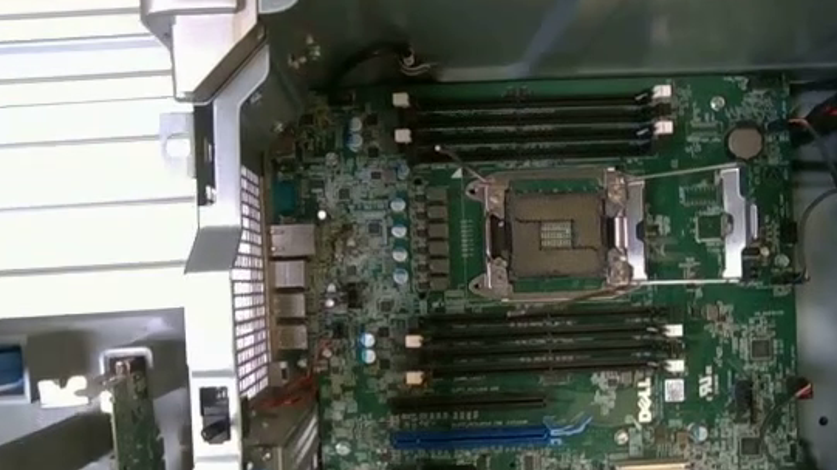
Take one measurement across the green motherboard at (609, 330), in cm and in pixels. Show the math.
Real size ~ 28.5 cm
Opposite edges: (309, 334), (794, 329)
Size in the image = sqrt((794 - 309)**2 + (334 - 329)**2) = 485 px
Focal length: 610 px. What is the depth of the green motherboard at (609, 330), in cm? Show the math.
Distance from the camera = focal length * real size / size in the image = 610 * 28.5 / 485 = 35.8 cm
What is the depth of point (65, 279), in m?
0.379
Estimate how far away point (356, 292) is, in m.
0.353
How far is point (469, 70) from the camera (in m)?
0.342
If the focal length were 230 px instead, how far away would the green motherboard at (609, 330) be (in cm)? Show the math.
Distance from the camera = focal length * real size / size in the image = 230 * 28.5 / 485 = 13.5 cm
